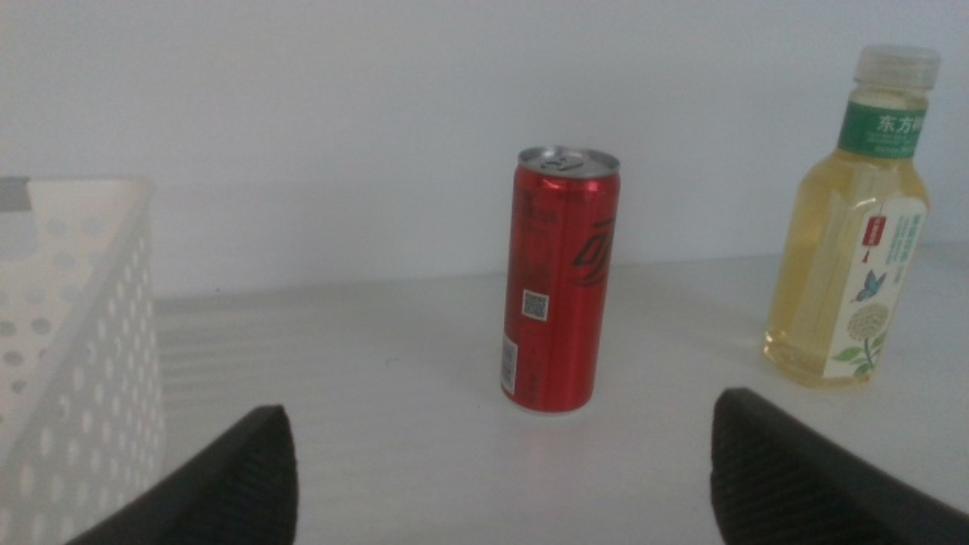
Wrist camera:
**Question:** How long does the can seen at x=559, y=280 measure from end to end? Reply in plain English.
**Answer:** Looks like 15.0 centimeters.

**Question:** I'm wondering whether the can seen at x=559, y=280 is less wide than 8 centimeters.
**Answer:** yep

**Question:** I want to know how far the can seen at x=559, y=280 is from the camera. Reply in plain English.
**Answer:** 35.5 centimeters, roughly.

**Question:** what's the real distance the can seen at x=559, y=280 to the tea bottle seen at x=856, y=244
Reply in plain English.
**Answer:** My estimate is 17.9 centimeters.

